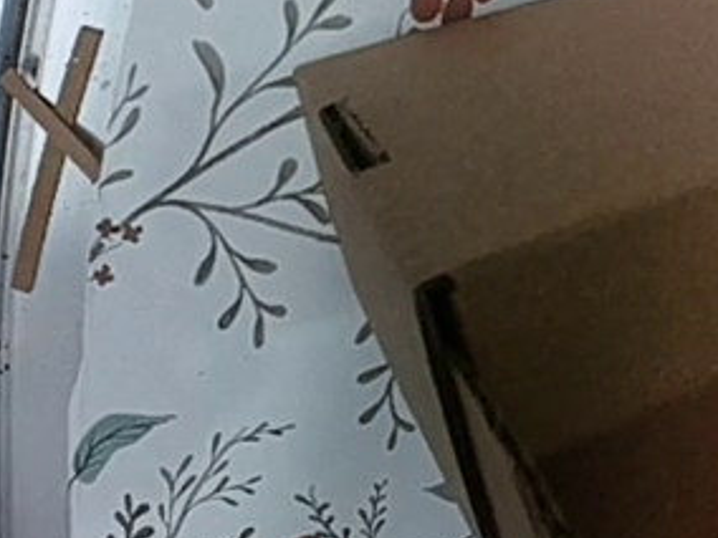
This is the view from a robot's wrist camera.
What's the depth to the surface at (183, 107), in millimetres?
around 160 mm

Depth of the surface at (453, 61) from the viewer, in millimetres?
around 137 mm

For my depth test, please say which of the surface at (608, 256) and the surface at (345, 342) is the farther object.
the surface at (345, 342)

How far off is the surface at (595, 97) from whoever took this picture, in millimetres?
around 107 mm

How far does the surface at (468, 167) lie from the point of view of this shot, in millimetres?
around 97 mm

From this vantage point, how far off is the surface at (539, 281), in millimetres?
around 81 mm

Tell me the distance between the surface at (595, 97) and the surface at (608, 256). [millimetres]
around 35 mm

